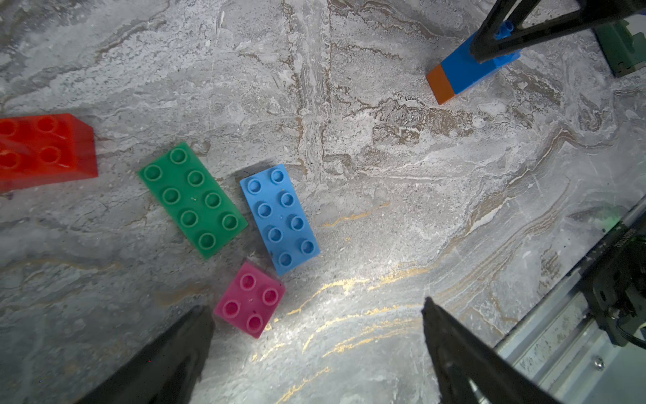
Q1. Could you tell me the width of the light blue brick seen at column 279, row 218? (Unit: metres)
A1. 0.031m

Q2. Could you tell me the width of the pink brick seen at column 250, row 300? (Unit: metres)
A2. 0.032m

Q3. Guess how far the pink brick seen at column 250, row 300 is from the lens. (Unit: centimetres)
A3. 13.9cm

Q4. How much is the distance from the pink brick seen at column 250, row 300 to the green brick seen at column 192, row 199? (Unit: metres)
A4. 0.067m

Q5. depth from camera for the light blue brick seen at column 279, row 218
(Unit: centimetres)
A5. 15.1cm

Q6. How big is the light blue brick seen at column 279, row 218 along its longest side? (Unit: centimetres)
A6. 6.4cm

